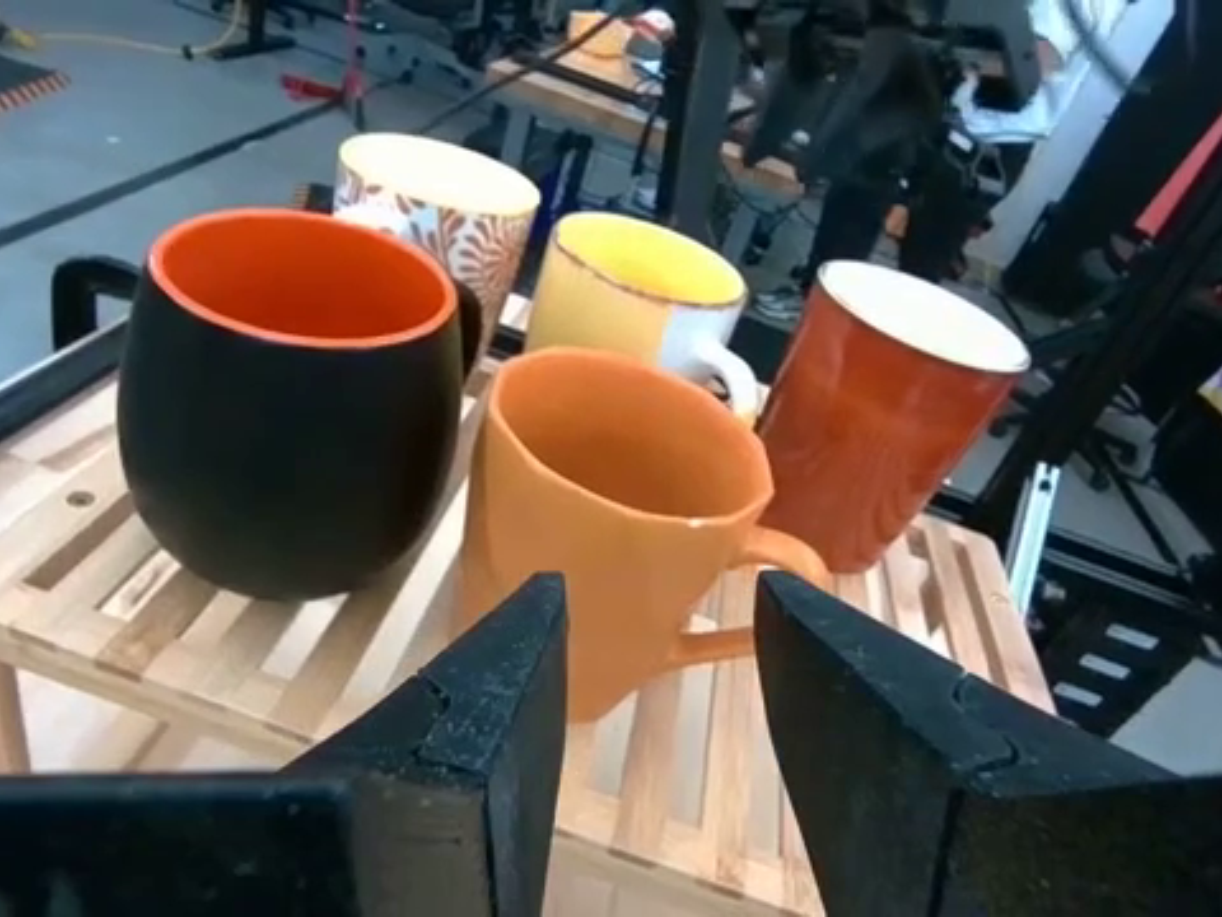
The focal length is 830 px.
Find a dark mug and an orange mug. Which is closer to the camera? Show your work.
Dark mug: pixel (260, 485), depth ≈ 23.4 cm
Orange mug: pixel (566, 449), depth ≈ 27.1 cm
Comparison: 23.4 < 27.1
Answer: dark mug
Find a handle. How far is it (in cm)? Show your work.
Location: (719, 360)
Edges: (702, 336), (757, 410)
Size in pixels = √((757 - 702)² + (410 - 336)²) = 92 px
Physical size ≈ 3.8 cm
Depth = focal length · physical size / size in pixels = 830 · 3.8 / 92 = 34.3 cm
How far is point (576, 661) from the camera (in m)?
0.253
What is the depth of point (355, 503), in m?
0.246
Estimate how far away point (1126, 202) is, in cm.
397.3
